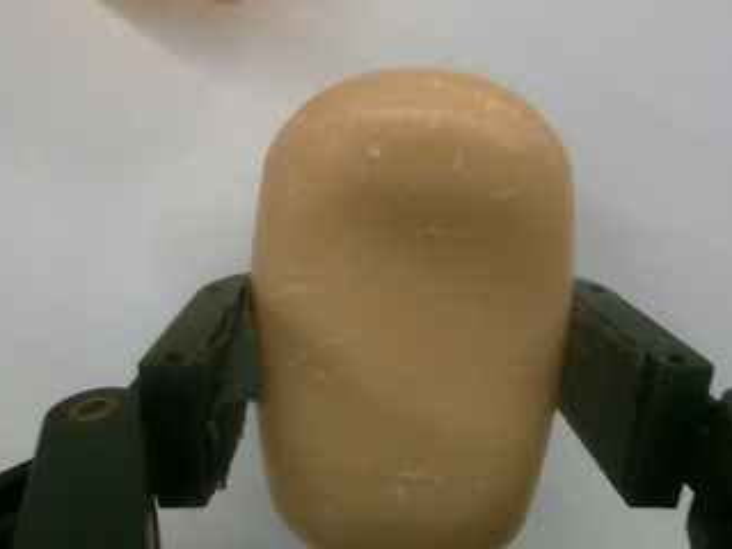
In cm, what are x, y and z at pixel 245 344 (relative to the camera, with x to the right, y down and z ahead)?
(-2.1, 1.2, 8.7)

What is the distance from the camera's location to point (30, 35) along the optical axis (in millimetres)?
183

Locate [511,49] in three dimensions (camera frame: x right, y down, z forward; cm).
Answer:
(5.3, -8.2, 18.3)

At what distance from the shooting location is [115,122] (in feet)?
0.574

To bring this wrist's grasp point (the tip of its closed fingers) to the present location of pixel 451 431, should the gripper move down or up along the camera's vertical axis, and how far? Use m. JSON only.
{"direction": "down", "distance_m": 0.020}

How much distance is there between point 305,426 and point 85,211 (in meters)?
0.128

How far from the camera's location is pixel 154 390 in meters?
0.065

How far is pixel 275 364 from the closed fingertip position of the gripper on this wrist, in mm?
35

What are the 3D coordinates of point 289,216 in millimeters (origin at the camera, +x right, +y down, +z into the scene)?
(-12, -9, 80)

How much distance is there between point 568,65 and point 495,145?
5.16 inches

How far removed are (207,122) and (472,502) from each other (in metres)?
0.149

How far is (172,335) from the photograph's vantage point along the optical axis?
73 millimetres

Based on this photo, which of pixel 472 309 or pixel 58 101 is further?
pixel 58 101

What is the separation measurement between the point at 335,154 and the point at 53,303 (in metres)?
0.133

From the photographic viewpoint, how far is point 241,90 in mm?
178

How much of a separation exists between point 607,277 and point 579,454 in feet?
0.186

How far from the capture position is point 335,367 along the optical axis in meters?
0.083

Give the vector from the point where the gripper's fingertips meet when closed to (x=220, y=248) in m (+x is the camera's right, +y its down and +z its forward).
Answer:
(-0.054, -0.015, 0.053)

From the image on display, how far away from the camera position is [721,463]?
6.3 centimetres

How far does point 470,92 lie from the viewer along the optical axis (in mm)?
79

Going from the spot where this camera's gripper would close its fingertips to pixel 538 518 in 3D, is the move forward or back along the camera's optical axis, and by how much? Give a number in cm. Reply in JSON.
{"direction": "forward", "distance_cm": 3.8}

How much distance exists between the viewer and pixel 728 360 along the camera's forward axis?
0.525 feet

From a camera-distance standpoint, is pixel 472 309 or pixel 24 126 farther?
pixel 24 126

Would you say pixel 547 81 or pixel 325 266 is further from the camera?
pixel 547 81

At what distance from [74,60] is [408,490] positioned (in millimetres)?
190
